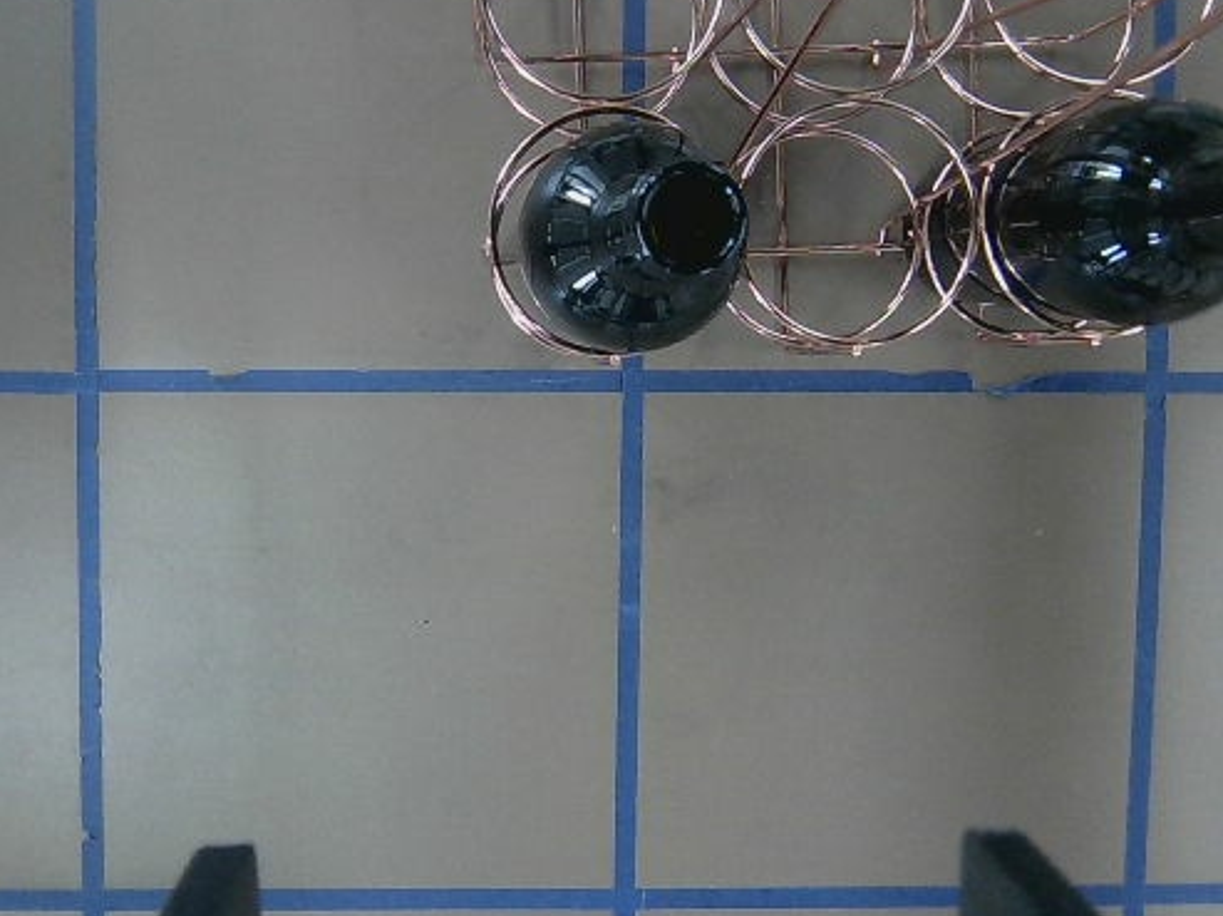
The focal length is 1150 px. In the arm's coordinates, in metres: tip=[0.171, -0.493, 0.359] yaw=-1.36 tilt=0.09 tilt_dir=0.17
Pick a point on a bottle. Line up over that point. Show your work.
Bottle: at (636, 222)
Spot straight below the gripper: (544, 565)
Error right in the picture ≈ 0.016 m
Error up in the picture ≈ 0.108 m
Picture right, in the arm's axes = (cos(yaw), sin(yaw)) = (cos(-1.36), sin(-1.36)) = (0.209, -0.978)
Picture up, in the arm's axes = (-sin(yaw), cos(yaw)) = (0.978, 0.209)
Move = error right × picture right + error up × picture up = 0.016 × (0.209, -0.978) + 0.108 × (0.978, 0.209) = (0.109, 0.007) m
Target = tip + move = (0.171, -0.493) + (0.109, 0.007) = (0.280, -0.486) m
Distance to move = √(0.109² + 0.007²) = 0.109 m
Already lined up (within 0.02 m)? 0.109 ≥ 0.02, so no
